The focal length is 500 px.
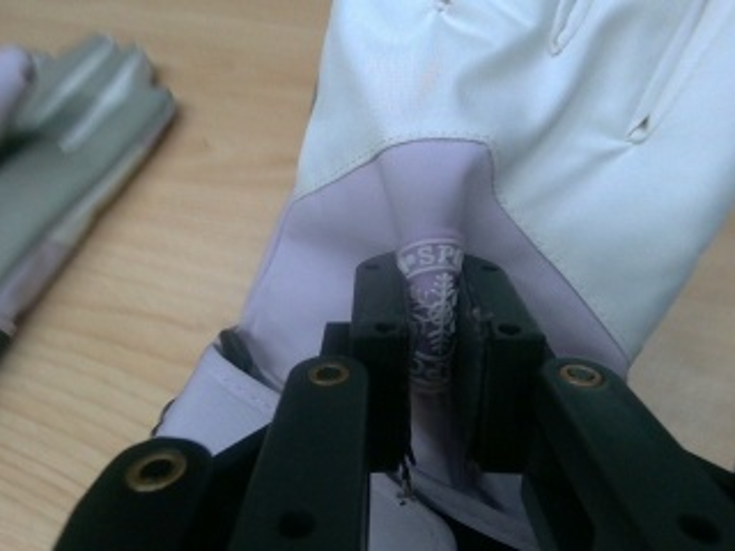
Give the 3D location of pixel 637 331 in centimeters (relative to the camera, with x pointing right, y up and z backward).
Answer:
(6.0, -1.2, -10.9)

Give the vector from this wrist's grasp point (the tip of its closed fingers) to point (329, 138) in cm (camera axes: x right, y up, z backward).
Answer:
(-1.9, 3.7, -0.1)

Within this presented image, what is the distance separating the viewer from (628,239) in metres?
0.108

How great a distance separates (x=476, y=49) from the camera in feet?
0.354

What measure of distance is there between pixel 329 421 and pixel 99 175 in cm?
22.2

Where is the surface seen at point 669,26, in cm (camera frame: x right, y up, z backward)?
(7.5, 6.2, -12.2)

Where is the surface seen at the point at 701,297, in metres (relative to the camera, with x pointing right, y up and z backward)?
(0.129, -0.008, -0.189)

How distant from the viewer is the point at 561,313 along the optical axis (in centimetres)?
10.5

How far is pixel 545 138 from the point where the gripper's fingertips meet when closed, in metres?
0.048

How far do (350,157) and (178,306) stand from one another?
0.139 metres

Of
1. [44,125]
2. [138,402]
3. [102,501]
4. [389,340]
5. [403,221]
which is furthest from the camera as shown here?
[44,125]

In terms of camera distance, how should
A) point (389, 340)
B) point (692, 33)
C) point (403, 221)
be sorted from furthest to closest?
point (692, 33) > point (403, 221) > point (389, 340)

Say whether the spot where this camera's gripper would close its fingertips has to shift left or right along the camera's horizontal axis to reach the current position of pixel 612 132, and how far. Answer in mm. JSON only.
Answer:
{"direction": "right", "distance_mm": 47}

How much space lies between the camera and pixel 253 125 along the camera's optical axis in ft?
0.877

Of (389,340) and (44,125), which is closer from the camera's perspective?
(389,340)

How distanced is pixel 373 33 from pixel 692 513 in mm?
103

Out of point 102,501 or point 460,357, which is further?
point 460,357

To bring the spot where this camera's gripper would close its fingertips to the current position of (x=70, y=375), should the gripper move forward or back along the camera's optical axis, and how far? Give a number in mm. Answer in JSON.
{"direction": "forward", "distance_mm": 93}

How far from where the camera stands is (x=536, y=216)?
10.9 cm

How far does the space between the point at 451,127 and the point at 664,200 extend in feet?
0.171

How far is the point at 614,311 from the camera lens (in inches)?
4.16

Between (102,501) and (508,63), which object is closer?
(102,501)

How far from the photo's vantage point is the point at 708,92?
0.116 meters

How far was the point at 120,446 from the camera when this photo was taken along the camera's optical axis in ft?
0.617

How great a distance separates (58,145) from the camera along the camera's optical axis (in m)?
0.242

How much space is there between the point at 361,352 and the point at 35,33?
0.387 m

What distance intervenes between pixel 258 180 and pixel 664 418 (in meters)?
0.199
